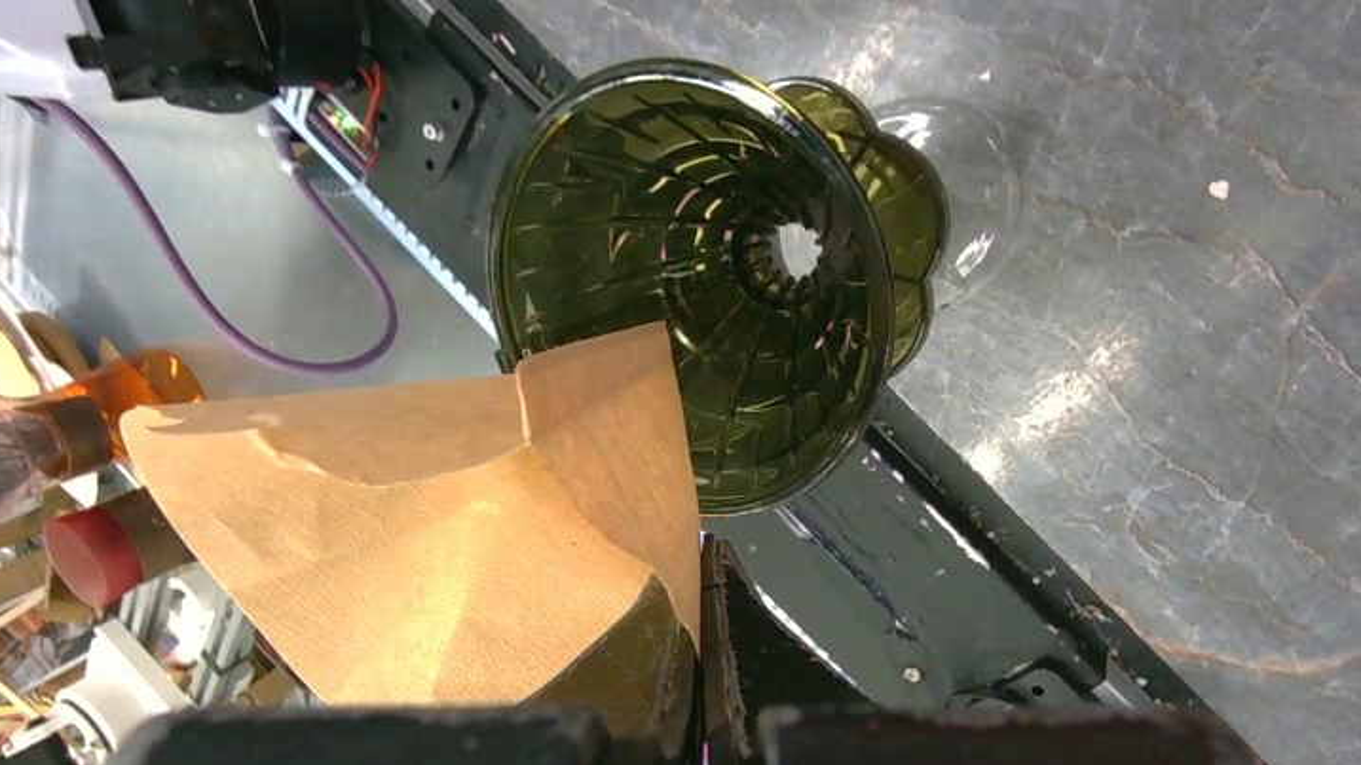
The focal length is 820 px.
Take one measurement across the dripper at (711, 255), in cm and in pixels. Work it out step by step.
Actual span: about 9.8 cm
Endpoints: (537, 126), (885, 384)
Span in pixels = sqrt((885 - 537)^2 + (384 - 126)^2) = 433 px
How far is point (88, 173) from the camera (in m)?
0.63
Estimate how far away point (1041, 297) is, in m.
0.35
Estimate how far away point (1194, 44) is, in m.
0.29
